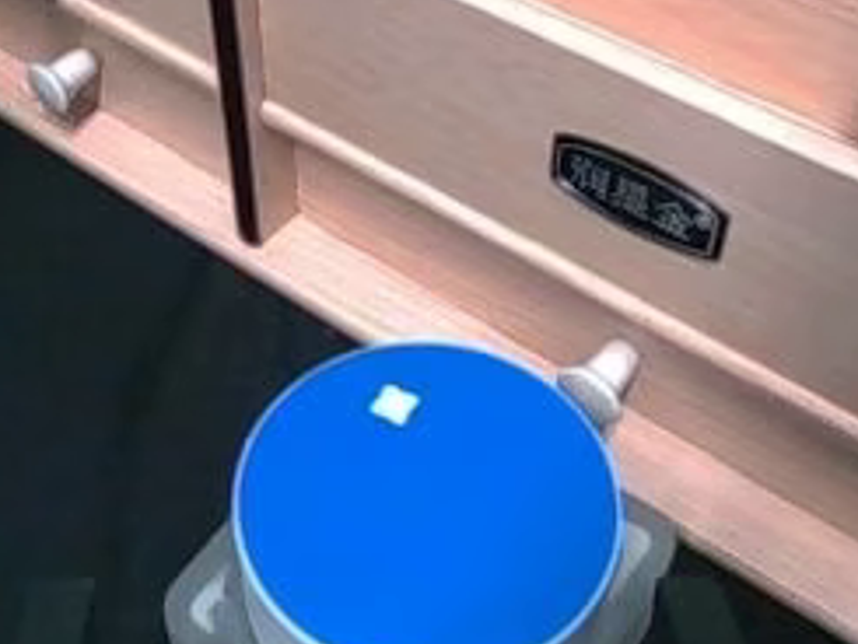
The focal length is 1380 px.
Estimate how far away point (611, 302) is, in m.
0.228
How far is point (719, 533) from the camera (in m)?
0.239
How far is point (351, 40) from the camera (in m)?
0.235
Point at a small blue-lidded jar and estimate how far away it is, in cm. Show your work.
Position in the image: (425, 491)
Opposite edges: (236, 544), (621, 544)
Size in the image = 621 - 236 = 385 px
Actual size ≈ 5.2 cm
Distance from the camera = focal length × actual size / size in the image = 1380 × 5.2 / 385 = 18.6 cm
